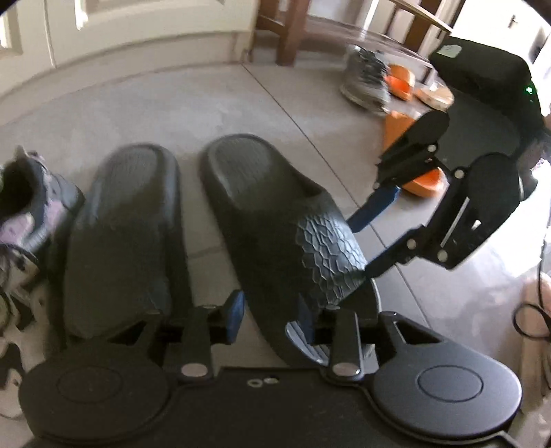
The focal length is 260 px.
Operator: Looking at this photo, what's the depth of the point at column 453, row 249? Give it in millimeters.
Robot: 143 mm
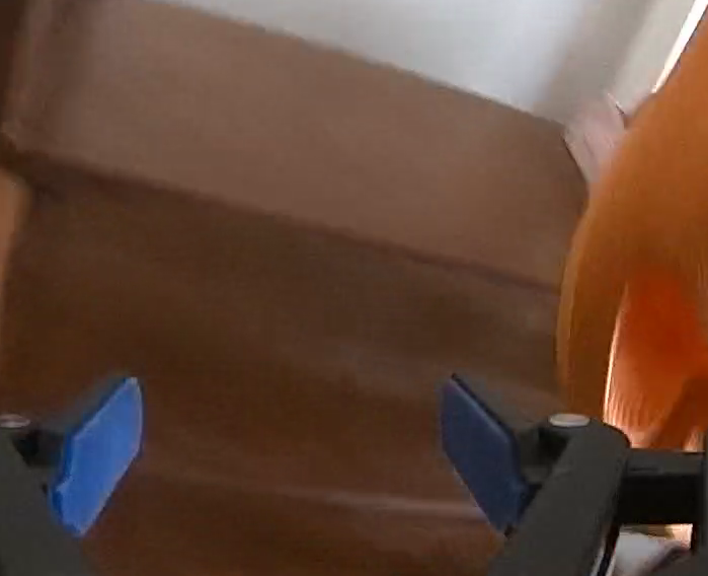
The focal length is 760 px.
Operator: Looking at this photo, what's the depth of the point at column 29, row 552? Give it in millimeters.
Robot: 75 mm
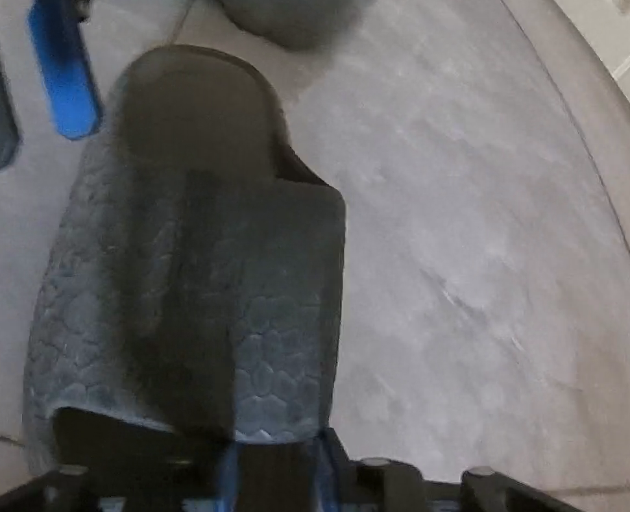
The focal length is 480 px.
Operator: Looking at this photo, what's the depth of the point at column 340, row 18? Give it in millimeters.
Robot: 346 mm
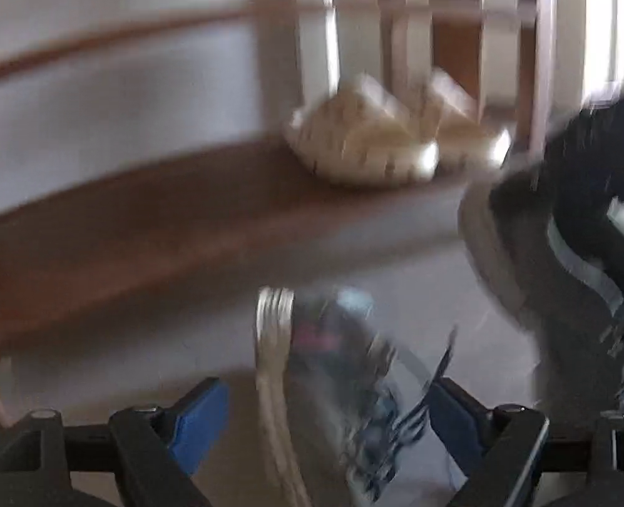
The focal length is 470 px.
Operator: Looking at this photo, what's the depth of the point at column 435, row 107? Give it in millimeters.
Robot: 510 mm
